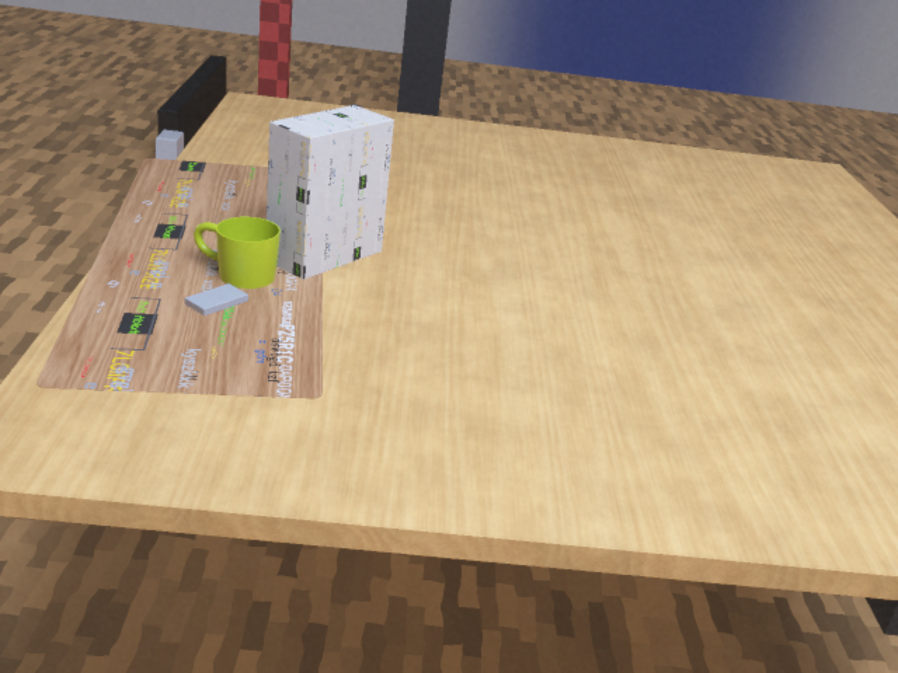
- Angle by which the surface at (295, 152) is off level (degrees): 90
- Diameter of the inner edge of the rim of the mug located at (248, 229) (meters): 0.070
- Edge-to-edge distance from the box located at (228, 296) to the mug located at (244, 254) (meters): 0.010
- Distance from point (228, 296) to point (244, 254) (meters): 0.053
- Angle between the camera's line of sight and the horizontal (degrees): 29
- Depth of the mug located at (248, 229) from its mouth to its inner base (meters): 0.058
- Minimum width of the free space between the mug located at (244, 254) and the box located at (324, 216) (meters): 0.009
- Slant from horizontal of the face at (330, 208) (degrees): 90
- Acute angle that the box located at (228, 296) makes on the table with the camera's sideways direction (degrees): 50
